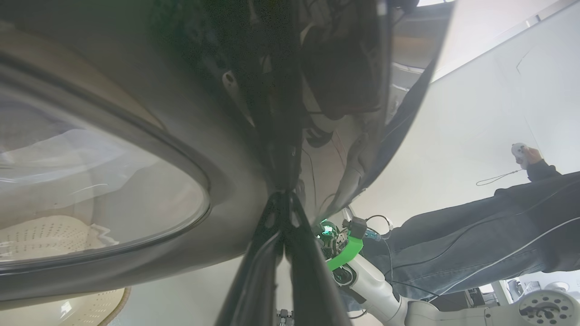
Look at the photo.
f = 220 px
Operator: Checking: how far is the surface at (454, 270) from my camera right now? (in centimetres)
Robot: 65.6
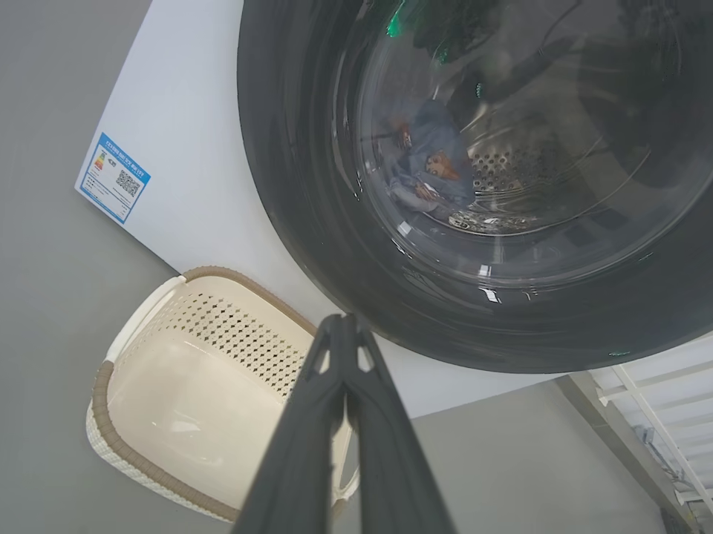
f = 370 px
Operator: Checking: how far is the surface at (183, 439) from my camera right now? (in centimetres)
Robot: 41.6
